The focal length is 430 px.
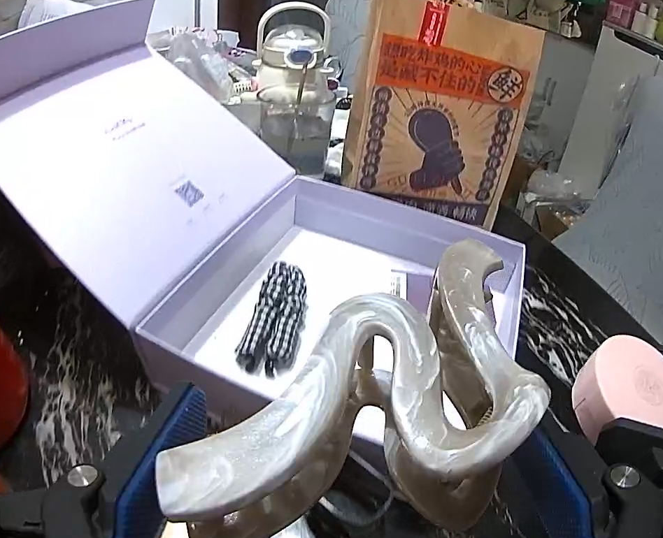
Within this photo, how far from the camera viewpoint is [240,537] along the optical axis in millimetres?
85

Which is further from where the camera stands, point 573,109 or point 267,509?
point 573,109

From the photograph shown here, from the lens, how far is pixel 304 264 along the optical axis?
1.267ft

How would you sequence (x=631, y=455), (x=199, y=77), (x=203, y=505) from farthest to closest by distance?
1. (x=199, y=77)
2. (x=631, y=455)
3. (x=203, y=505)

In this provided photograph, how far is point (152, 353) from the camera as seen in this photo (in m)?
0.249

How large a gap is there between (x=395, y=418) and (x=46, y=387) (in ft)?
0.953

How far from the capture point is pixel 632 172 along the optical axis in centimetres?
73.5

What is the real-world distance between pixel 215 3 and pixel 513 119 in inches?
33.07

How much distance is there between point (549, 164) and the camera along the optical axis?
70.13 inches

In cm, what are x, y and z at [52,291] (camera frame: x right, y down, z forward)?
(-25.7, 2.1, 33.5)

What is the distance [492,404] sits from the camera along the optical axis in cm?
9.5

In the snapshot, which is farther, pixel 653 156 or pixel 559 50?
pixel 559 50

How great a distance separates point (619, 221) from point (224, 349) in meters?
0.838

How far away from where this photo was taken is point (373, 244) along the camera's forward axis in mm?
406

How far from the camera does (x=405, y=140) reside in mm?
368

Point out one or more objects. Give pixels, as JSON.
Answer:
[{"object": "big white hair clip", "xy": [352, 391]}]

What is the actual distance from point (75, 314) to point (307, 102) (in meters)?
0.341

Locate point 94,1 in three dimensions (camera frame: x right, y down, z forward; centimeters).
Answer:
(-31.6, -35.0, 42.1)
